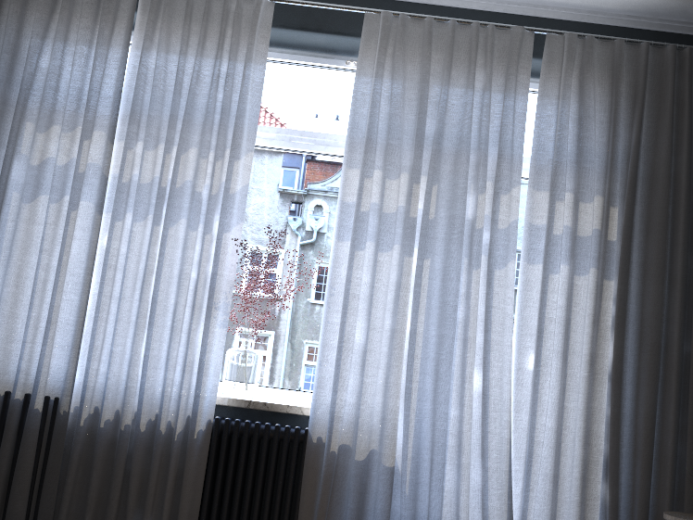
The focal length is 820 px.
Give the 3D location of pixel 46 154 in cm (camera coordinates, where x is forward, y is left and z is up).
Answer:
(397, 144, 51)

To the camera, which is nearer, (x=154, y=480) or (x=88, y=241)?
(x=154, y=480)

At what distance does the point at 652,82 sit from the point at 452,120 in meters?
0.99

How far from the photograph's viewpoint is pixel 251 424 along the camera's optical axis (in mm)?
3783

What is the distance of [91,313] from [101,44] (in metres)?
1.30

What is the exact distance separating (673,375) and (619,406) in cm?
28

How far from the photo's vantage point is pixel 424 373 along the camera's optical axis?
373cm

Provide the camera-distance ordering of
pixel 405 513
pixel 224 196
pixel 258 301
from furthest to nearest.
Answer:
pixel 258 301 > pixel 224 196 > pixel 405 513

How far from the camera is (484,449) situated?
142 inches

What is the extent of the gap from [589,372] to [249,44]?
2226 millimetres

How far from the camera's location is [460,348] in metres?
3.74

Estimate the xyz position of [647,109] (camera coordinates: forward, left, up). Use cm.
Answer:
(398, -145, 72)

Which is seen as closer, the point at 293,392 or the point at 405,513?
the point at 405,513

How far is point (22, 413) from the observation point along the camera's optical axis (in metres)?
3.74

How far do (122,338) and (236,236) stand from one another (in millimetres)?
701

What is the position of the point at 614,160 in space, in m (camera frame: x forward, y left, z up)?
(3.88, -1.27, 0.47)

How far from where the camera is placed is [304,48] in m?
4.44

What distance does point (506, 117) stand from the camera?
12.9 ft

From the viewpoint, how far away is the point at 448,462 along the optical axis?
11.9 ft

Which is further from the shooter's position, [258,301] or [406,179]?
[258,301]

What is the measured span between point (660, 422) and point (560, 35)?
190 centimetres

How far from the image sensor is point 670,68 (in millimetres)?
3969

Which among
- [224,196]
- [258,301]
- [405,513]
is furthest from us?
[258,301]
